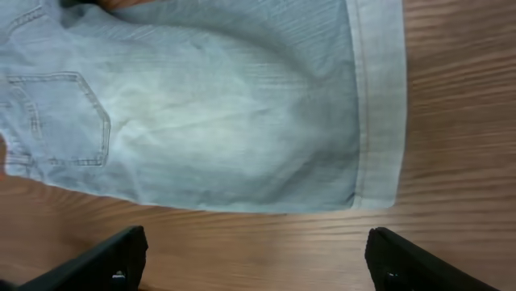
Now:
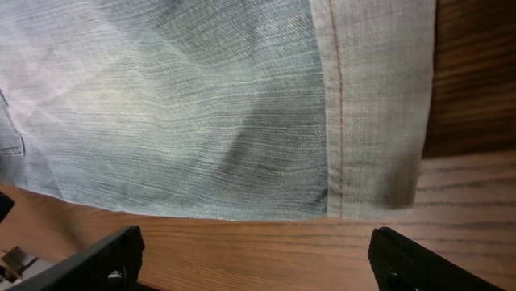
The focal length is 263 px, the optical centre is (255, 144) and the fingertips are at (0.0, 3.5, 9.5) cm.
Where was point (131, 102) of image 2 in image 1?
[233, 138]
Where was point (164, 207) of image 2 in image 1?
[243, 205]
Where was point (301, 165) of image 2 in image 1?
[343, 179]
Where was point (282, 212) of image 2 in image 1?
[326, 206]
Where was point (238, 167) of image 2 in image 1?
[302, 180]
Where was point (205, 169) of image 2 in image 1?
[278, 181]
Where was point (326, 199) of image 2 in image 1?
[353, 198]
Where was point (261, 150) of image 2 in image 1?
[319, 171]
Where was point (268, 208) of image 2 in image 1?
[318, 203]
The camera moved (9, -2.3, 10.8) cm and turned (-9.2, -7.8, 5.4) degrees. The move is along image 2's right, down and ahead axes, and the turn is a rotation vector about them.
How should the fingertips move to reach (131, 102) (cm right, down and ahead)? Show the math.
In image 1: (233, 138)
Lens distortion: small
Without the rotation = (233, 138) rotated by (9.2, 7.8, -5.4) degrees = (266, 96)
Disparity in x = 266 - 131 = 135 px
Pixels from centre = 266 - 255 = 11 px
Depth = (focal length × move right - pixels from centre × move ahead) / disparity = (263 × 9 - 11 × 10.8) / 135 = (2367 - 118.8) / 135 = 2248.2 / 135 = 16.7 cm
Right of the camera = (x - centre x) × depth / focal length = (131 - 255) × 16.7 / 263 = -7.9 cm
Down from the camera = (y - centre y) × depth / focal length = (102 - 144) × 16.7 / 263 = -2.7 cm
Offset = (right, down, depth) - fingertips = (-7.9, -2.7, 16.7) - (0.0, 3.5, 9.5) = (-7.9, -6.2, 7.2) cm
Is that point where the fingertips would close? no
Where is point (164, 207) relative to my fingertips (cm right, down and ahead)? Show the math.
In image 1: (243, 205)
Lens distortion: small
Without the rotation = (243, 205) rotated by (9.2, 7.8, -5.4) degrees = (282, 161)
Disparity in x = 282 - 164 = 118 px
Pixels from centre = 282 - 255 = 27 px
Depth = (focal length × move right - pixels from centre × move ahead) / disparity = (263 × 9 - 27 × 10.8) / 118 = (2367 - 291.6) / 118 = 2075.4 / 118 = 17.6 cm
Right of the camera = (x - centre x) × depth / focal length = (164 - 255) × 17.6 / 263 = -6.1 cm
Down from the camera = (y - centre y) × depth / focal length = (207 - 144) × 17.6 / 263 = 4.2 cm
Offset = (right, down, depth) - fingertips = (-6.1, 4.2, 17.6) - (0.0, 3.5, 9.5) = (-6.1, 0.7, 8.1) cm
Is that point where the fingertips would close? no
